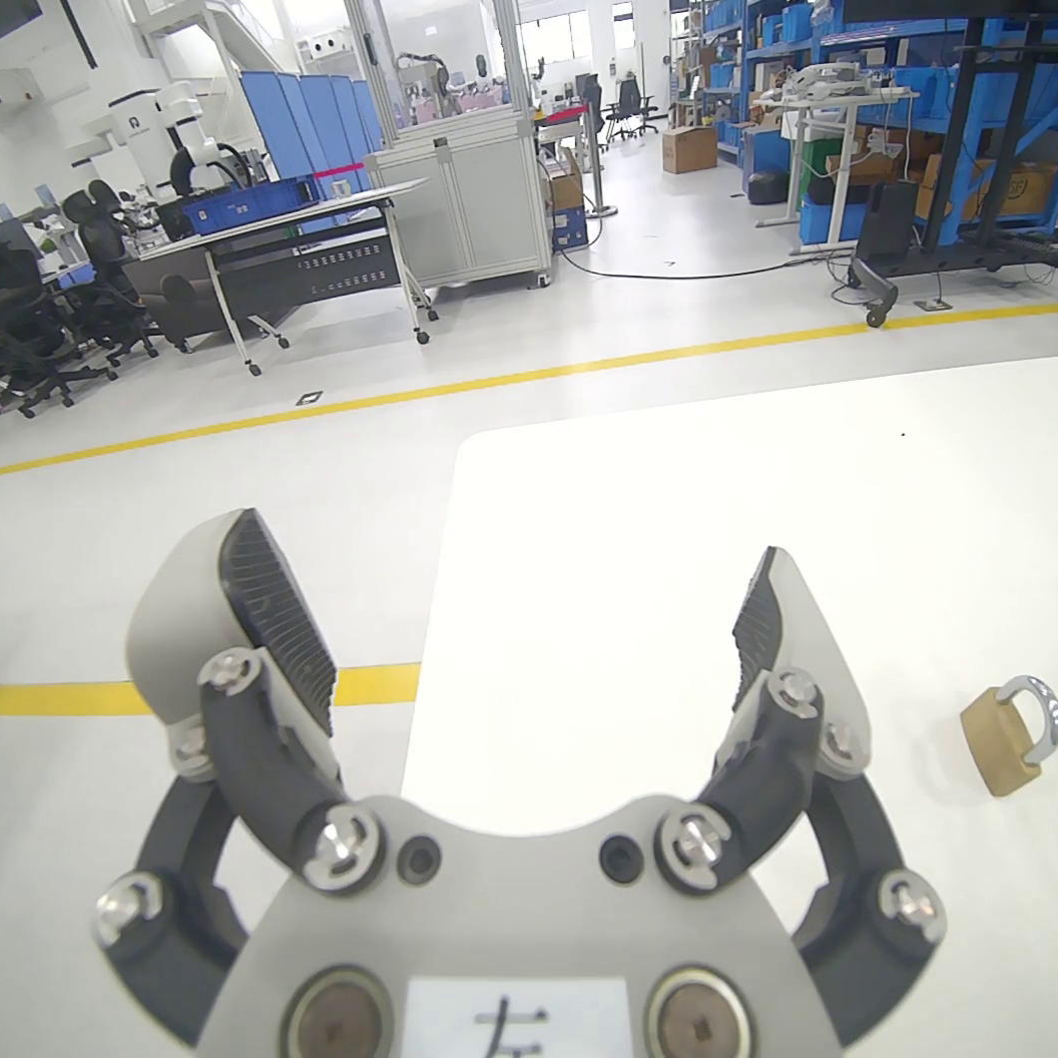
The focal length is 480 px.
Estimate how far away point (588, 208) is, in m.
4.05
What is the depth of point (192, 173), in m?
2.66
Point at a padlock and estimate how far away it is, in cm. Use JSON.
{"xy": [1011, 738], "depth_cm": 21.1}
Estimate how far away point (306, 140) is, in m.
3.88
